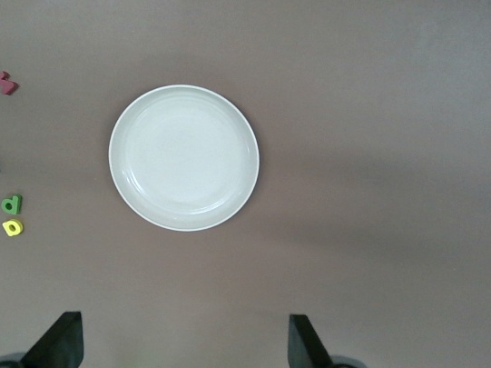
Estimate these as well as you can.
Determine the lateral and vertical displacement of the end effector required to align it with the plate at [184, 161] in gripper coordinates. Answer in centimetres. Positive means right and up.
[-2.4, 6.7]
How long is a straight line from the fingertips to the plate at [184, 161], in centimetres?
33.8
